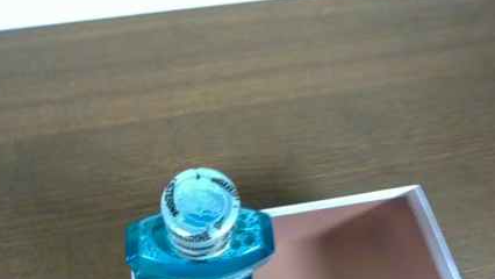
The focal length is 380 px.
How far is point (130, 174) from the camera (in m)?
0.349
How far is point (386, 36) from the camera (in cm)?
43.6
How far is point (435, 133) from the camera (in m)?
0.383
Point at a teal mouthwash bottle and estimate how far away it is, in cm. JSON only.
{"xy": [198, 233], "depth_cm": 14.7}
